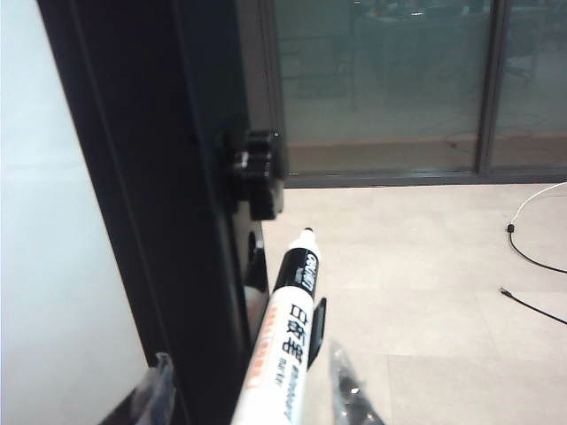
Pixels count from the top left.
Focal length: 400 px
The vector from the point at <525, 28> to the pen at <288, 345> has a length of 2243 millimetres.
Weighing the point at <508, 85> against the pen at <288, 345> for camera distance, the nearer is the pen at <288, 345>.
The point at <542, 394> sits 1034 millimetres from the camera.
The point at <81, 334> lies at roughly 516 millimetres from the camera.
The point at <525, 28> appears at a camera distance of 1856 millimetres.
Of the point at <112, 158> and the point at <509, 390>, the more remote from the camera is the point at <509, 390>.
Relative to the camera, the point at <153, 274> sits at a depth of 93 millimetres.
